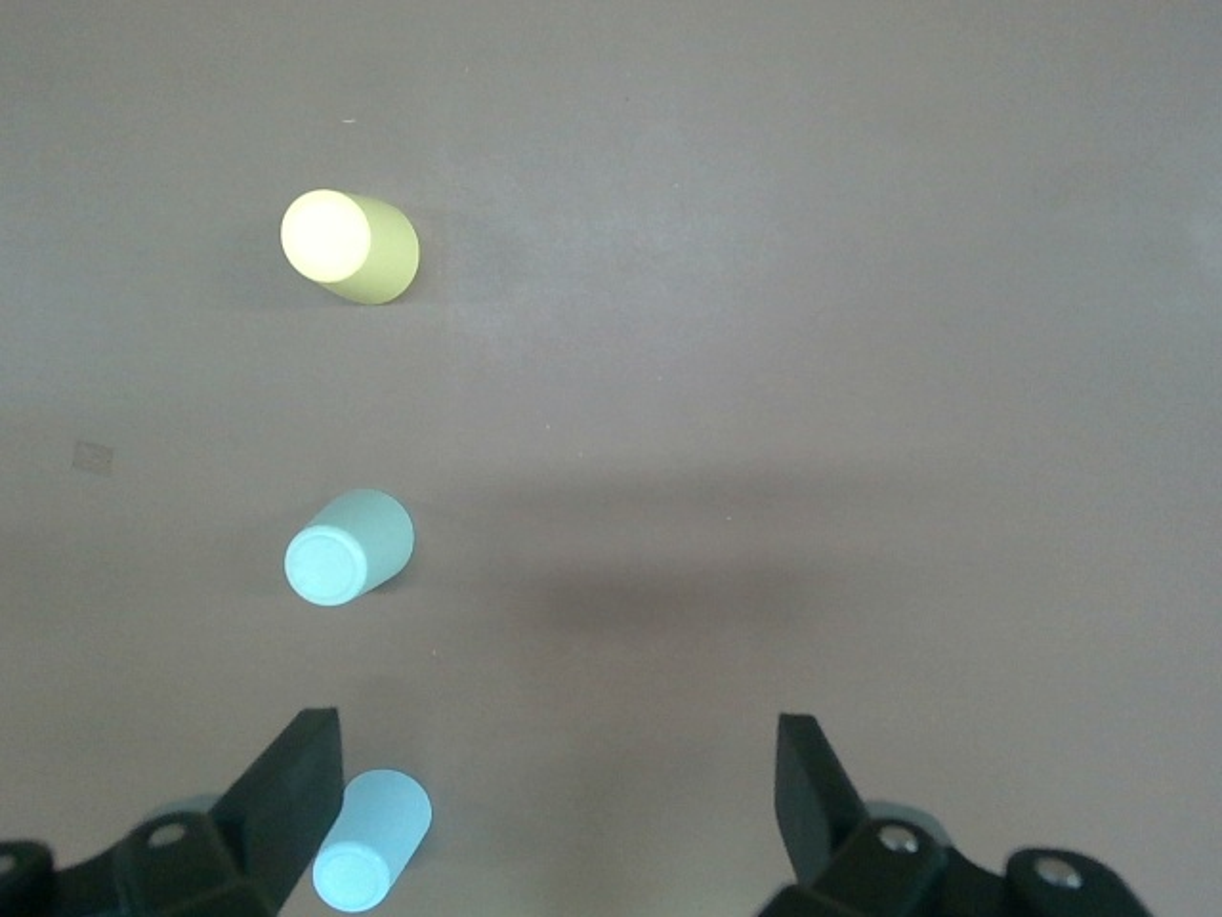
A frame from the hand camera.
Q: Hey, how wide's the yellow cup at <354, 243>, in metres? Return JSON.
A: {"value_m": 0.065}
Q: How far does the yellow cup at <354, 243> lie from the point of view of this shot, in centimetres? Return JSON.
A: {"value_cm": 45.4}
